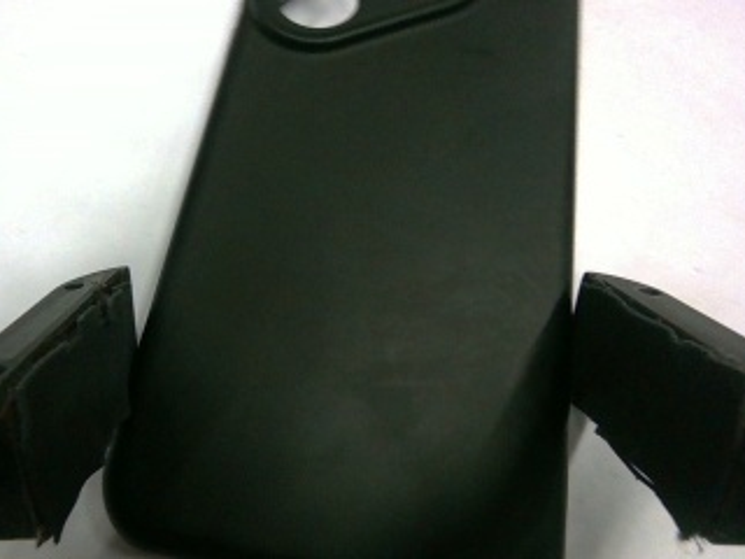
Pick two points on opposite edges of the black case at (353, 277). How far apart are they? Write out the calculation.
True size ≈ 7.5 cm
Endpoints: (164, 273), (569, 282)
Size in pixels = √((569 − 164)² + (282 − 273)²) = 405 px
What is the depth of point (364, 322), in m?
0.089
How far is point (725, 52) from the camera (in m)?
0.122
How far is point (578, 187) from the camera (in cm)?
11.0
